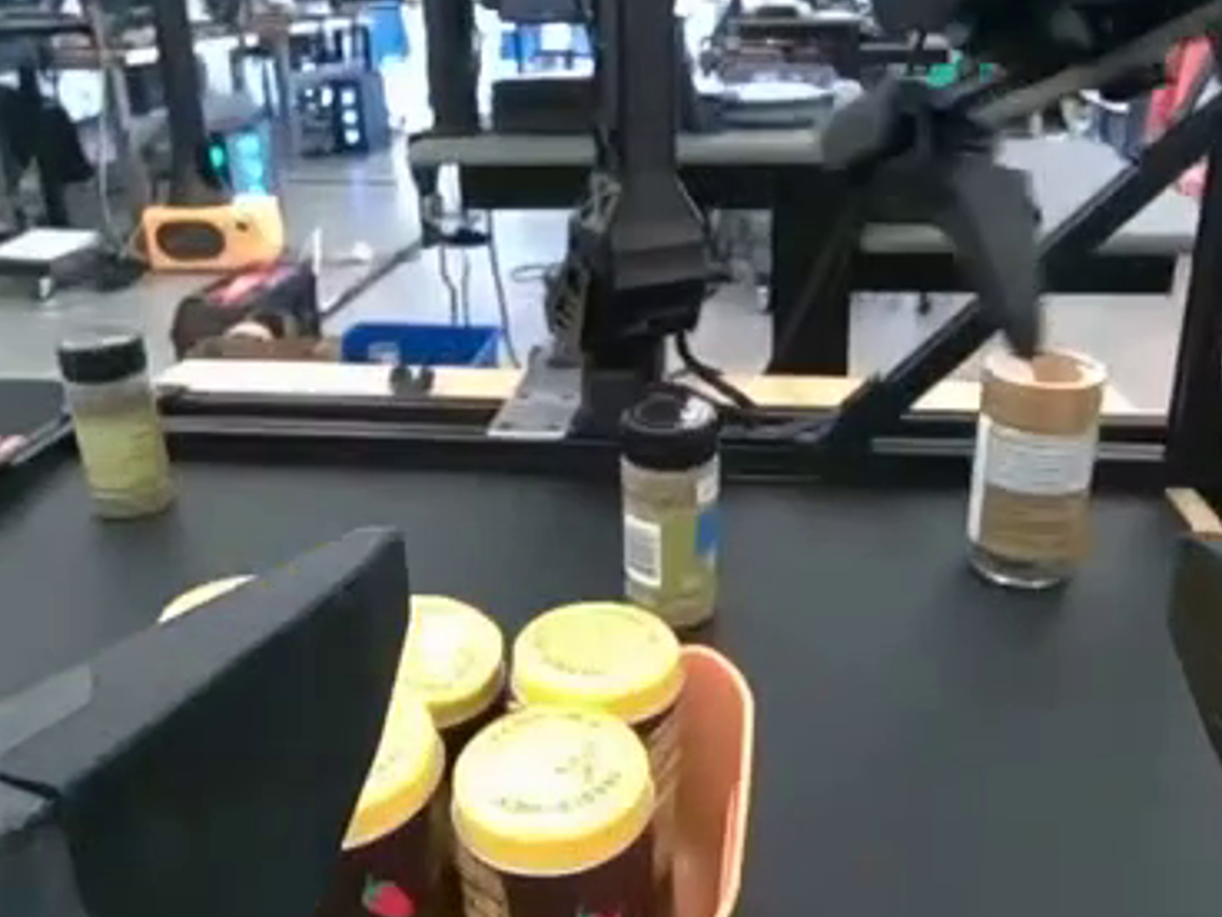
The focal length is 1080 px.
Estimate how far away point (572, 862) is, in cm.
25.1
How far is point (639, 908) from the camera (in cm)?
27.4
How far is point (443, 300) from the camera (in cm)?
360.3
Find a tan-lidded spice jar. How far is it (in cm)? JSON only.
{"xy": [549, 779], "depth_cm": 26.2}
